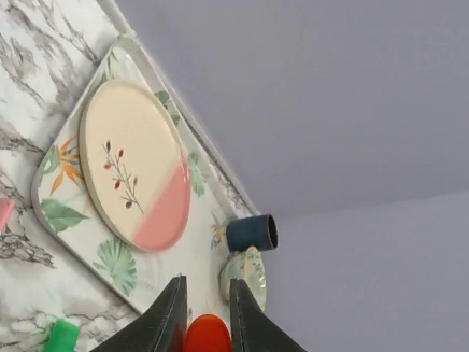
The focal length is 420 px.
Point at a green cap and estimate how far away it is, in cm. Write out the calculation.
Pixel: (59, 346)
Opposite edges: (49, 335), (75, 344)
Span in pixels = √((75 - 49)² + (344 - 335)²) = 28 px
True span ≈ 2.2 cm
Depth = focal length · true span / span in pixels = 420 · 2.2 / 28 = 33.0 cm
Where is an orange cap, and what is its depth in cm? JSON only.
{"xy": [208, 351], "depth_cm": 12.2}
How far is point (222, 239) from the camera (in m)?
0.73
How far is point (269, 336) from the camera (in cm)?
9.4
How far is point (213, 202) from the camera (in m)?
0.72
